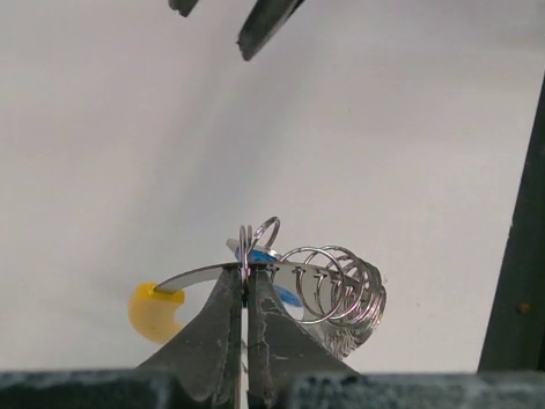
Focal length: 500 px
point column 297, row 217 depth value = 15.2 inches
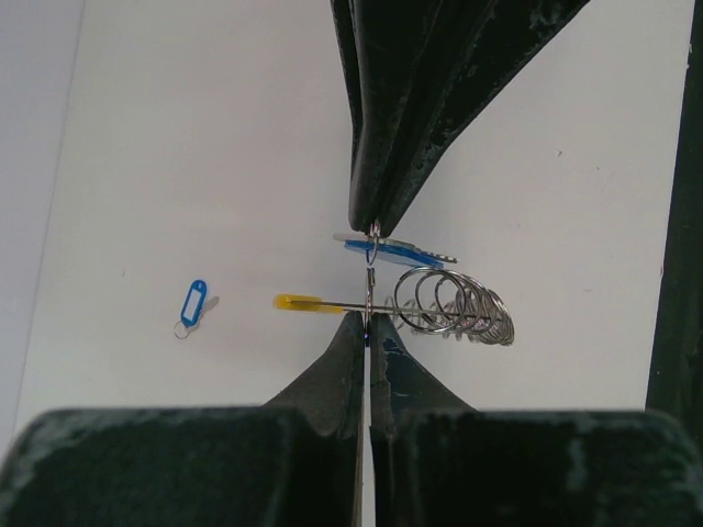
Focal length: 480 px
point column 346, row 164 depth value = 16.1 inches
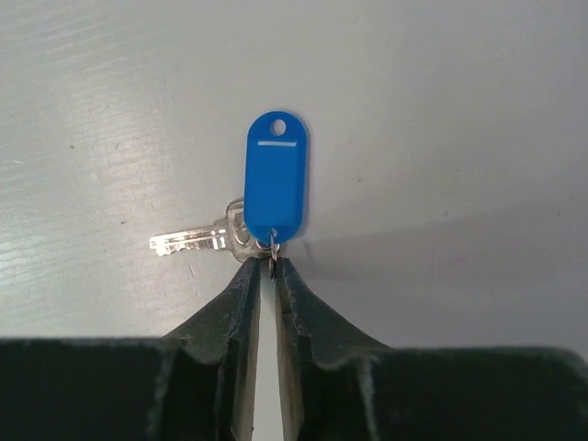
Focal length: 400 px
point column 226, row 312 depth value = 3.6 inches
